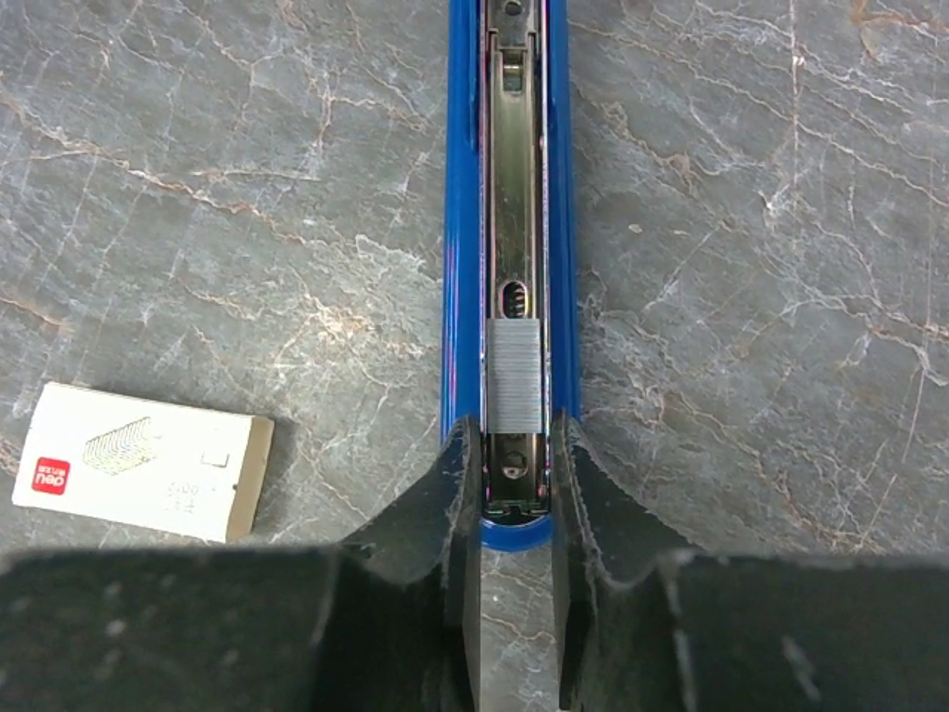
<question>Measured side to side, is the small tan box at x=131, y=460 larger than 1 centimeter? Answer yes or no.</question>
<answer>yes</answer>
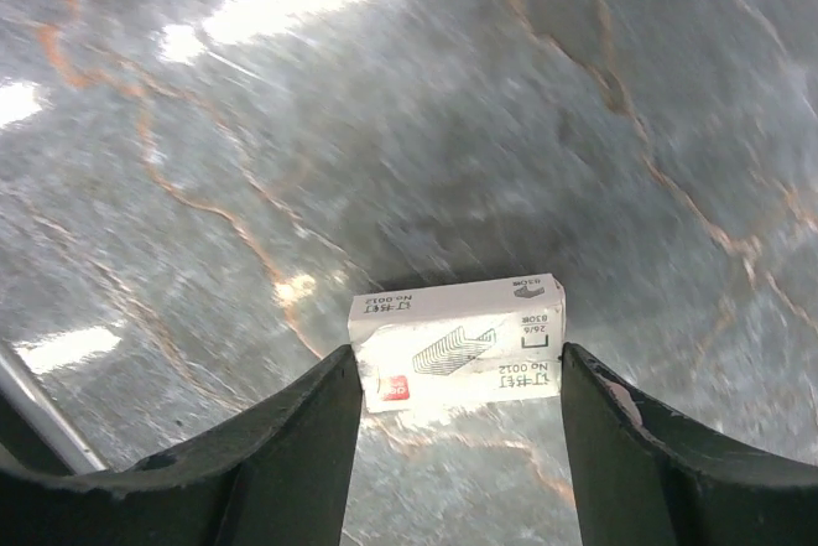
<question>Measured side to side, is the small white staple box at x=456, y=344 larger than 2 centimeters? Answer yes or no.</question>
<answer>yes</answer>
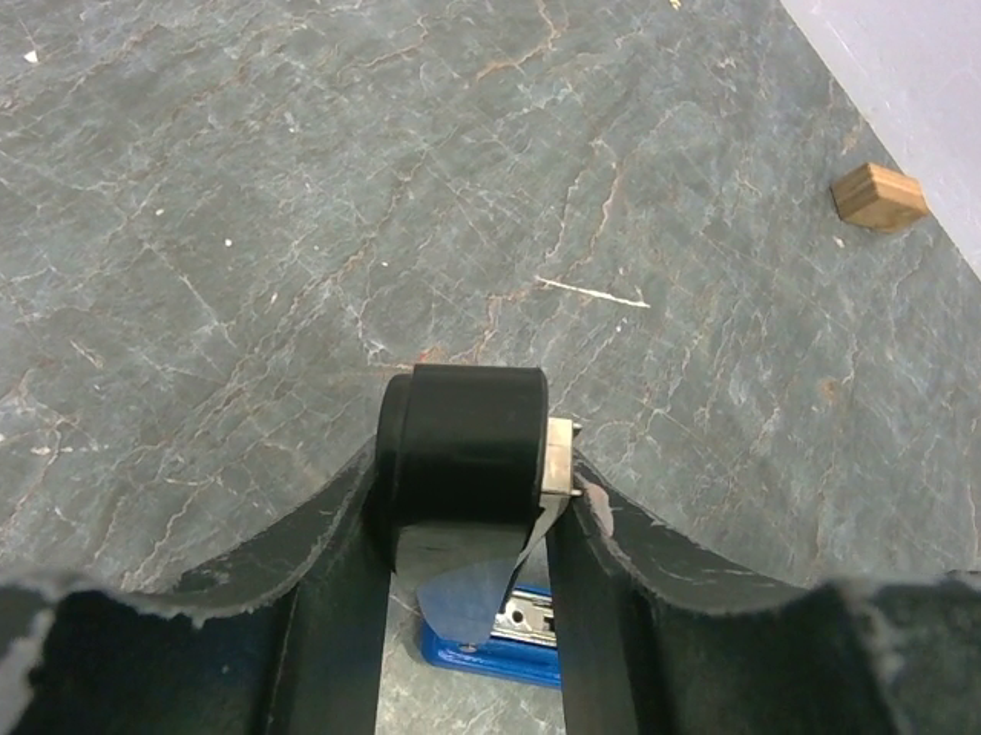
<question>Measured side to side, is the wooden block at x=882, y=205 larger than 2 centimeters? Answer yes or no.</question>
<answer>yes</answer>
